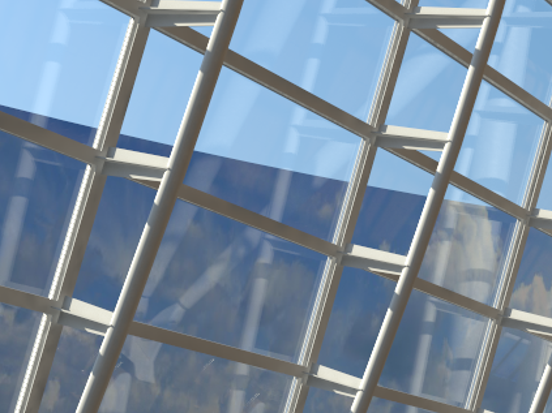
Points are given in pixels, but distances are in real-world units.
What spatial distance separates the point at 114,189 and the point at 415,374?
4.16 meters

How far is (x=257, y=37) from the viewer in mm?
9419

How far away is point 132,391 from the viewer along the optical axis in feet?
29.3

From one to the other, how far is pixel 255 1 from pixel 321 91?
1.05 metres

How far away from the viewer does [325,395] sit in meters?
10.5

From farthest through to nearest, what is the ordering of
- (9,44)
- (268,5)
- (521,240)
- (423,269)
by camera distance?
1. (521,240)
2. (423,269)
3. (268,5)
4. (9,44)

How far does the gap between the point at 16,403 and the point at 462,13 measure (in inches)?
197

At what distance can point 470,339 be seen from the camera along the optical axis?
1192 cm

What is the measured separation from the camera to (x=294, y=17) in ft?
31.7

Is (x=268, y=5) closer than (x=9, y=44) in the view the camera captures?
No

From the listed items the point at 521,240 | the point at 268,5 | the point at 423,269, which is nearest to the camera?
the point at 268,5

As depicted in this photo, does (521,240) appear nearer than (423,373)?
No

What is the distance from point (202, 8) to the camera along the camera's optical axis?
8024 millimetres

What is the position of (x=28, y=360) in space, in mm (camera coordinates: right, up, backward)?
(-1758, -1101, -8267)

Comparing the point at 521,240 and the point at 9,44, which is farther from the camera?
the point at 521,240

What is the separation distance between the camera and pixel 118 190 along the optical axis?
8649 millimetres

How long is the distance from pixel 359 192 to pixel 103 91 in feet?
9.21

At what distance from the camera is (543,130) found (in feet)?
40.6

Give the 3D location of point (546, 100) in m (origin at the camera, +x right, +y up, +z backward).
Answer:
(2.90, 1.13, -12.34)

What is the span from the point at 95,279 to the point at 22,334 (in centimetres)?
69

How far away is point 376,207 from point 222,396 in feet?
7.71

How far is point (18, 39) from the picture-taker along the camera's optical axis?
26.2ft

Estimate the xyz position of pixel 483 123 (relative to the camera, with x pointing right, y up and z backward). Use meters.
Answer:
(2.10, 0.84, -11.62)
